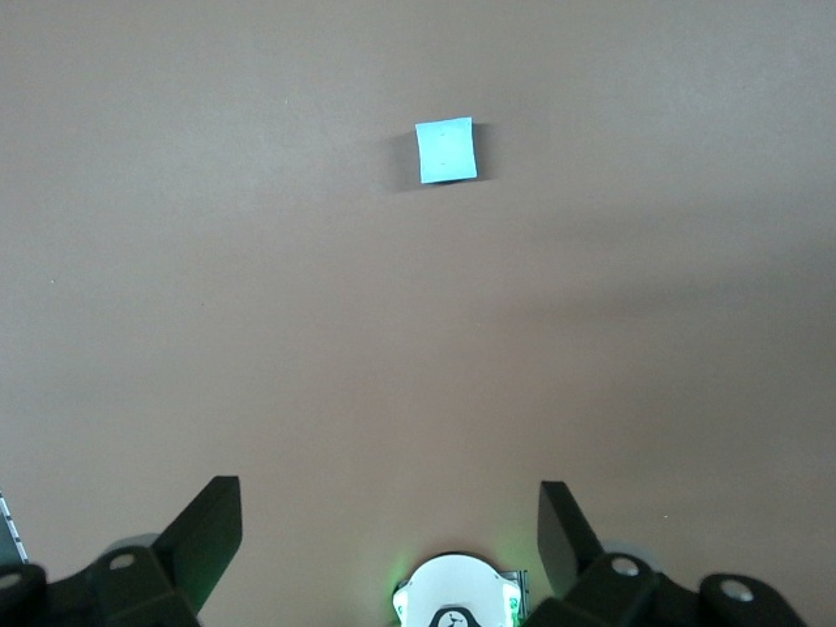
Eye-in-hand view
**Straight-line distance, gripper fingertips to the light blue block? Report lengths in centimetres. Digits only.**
44

